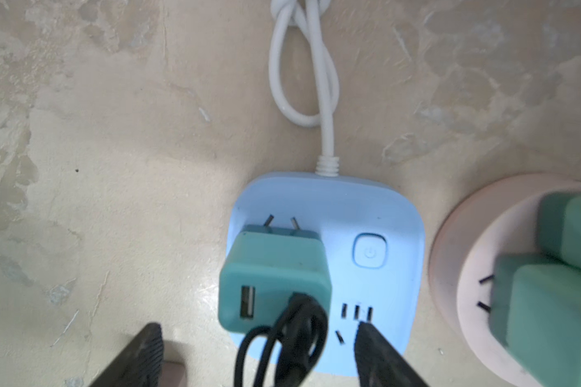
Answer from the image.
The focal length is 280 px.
Sorting the power button seen at (369, 251) and the teal plug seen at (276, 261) by pixel x in descending order, which comes first, the power button seen at (369, 251) or the teal plug?
the power button
If the image were flipped vertically, which would be further left, the power button seen at (369, 251) or the teal plug?
the teal plug
